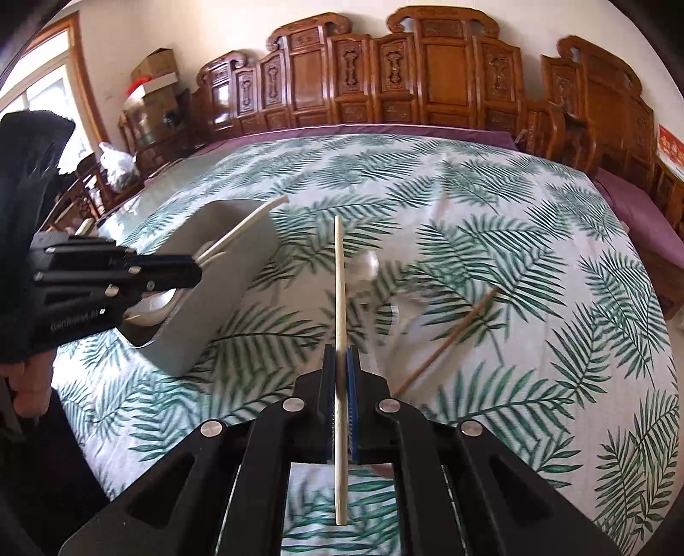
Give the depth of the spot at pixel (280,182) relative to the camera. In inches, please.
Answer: 17.3 inches.
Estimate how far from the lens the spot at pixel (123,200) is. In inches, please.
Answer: 50.1 inches.
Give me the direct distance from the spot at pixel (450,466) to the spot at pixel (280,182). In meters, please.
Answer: 0.472 meters.
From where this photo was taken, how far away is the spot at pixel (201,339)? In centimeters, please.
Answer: 21.3 centimeters.
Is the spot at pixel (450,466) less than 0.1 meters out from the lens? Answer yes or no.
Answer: Yes.
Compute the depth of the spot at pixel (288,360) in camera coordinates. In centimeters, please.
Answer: 20.2 centimeters.
